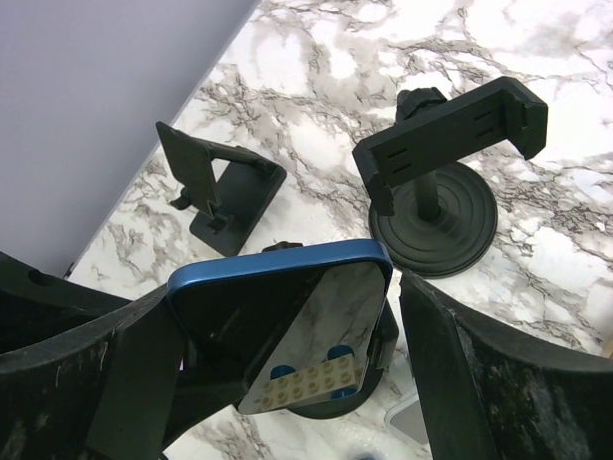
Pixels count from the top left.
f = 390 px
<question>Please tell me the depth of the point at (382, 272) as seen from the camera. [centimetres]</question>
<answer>I'd say 13.1 centimetres.</answer>
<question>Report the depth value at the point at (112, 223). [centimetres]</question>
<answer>I'd say 49.8 centimetres.</answer>
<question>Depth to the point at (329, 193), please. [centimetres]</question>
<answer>40.3 centimetres.</answer>
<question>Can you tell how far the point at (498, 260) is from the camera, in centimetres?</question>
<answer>Close to 33.0 centimetres.</answer>
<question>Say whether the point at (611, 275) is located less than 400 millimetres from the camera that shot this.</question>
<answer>yes</answer>
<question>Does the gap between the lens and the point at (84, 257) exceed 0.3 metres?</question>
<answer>yes</answer>
